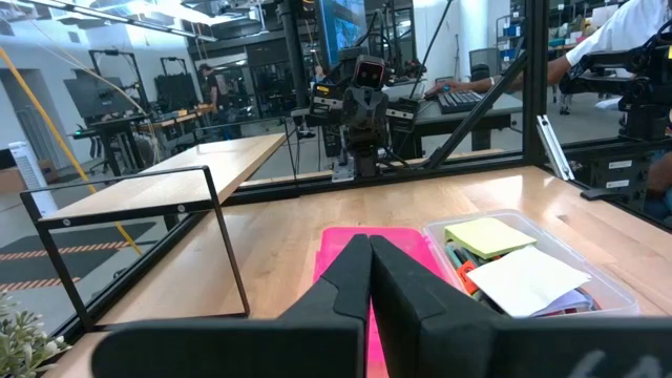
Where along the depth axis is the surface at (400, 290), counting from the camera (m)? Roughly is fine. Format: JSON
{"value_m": 0.07}
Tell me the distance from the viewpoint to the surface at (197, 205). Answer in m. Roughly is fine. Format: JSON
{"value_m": 0.34}
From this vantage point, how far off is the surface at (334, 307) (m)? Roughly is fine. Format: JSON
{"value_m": 0.06}
